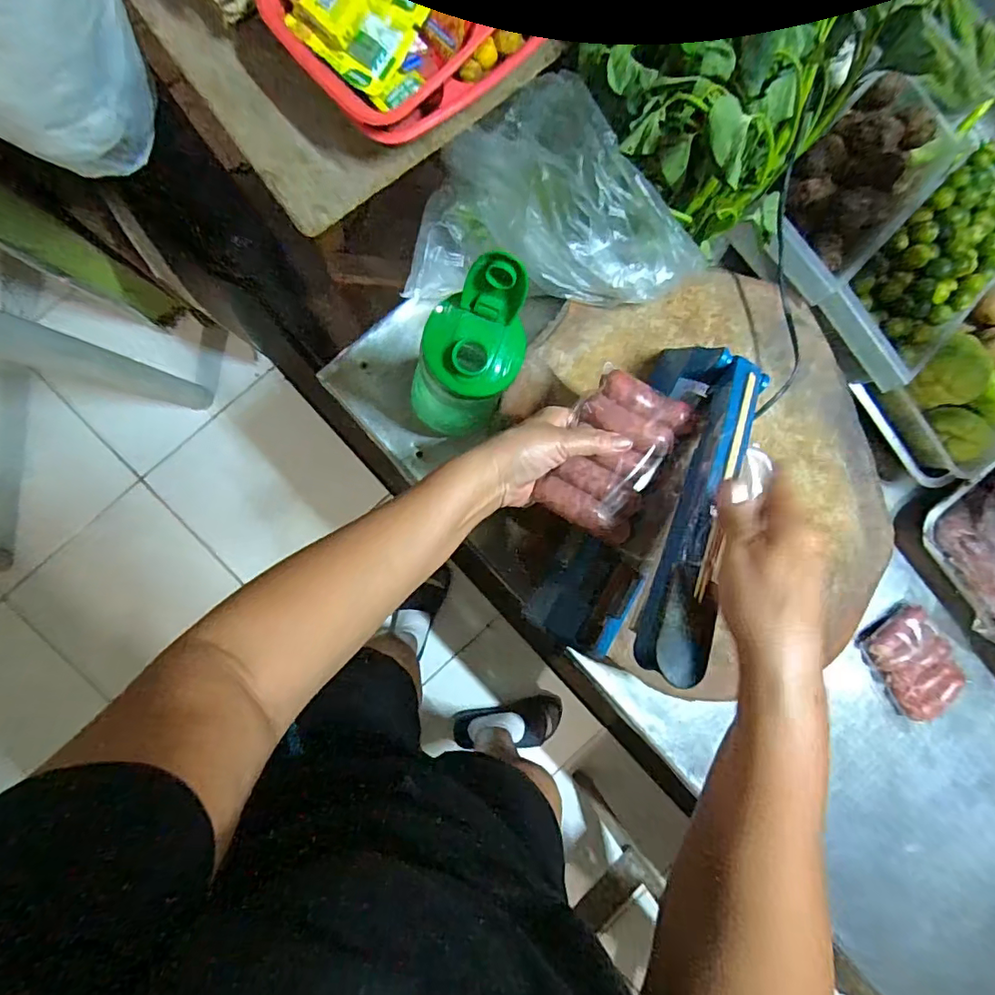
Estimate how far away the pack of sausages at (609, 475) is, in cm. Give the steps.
Endpoints: (649, 386), (569, 523)
Real size ≈ 13.0 cm
Apparent size = √((649 - 569)² + (523 - 386)²) = 159 px
Focal length ≈ 520 px
Distance from the camera = focal length · real size / apparent size = 520 · 13.0 / 159 = 42.5 cm
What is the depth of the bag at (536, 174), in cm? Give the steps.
Endpoints: (411, 262), (707, 262)
Real size ≈ 27.9 cm
Apparent size = 707 - 411 = 296 px
Distance from the camera = focal length · real size / apparent size = 520 · 27.9 / 296 = 49.0 cm
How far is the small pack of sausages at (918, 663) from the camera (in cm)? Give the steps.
Endpoints: (884, 615), (946, 709)
Real size ≈ 14.4 cm
Apparent size = √((946 - 884)² + (709 - 615)²) = 113 px
Distance from the camera = focal length · real size / apparent size = 520 · 14.4 / 113 = 66.3 cm
